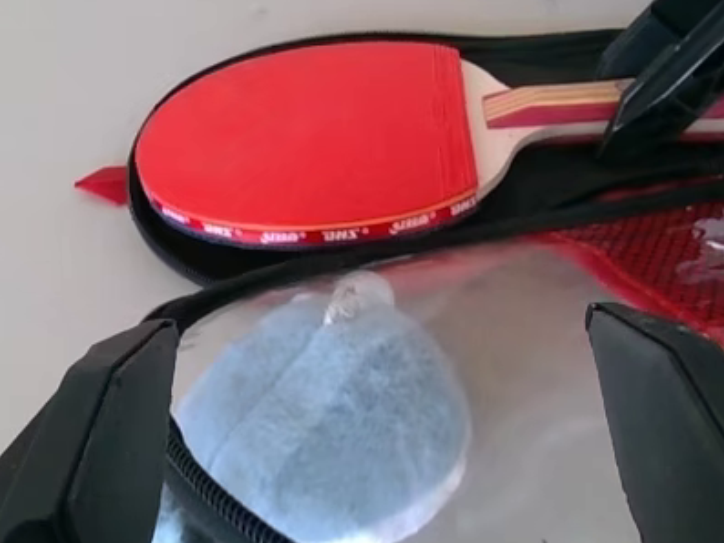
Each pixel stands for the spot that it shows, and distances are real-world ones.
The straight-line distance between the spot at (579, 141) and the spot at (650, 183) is 3 cm.
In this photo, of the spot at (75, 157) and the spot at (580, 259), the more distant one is the spot at (75, 157).
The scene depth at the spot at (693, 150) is 32 cm.
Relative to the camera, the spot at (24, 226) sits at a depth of 33 cm.
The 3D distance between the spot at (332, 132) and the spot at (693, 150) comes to 16 cm.
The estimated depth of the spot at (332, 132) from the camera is 32 cm.
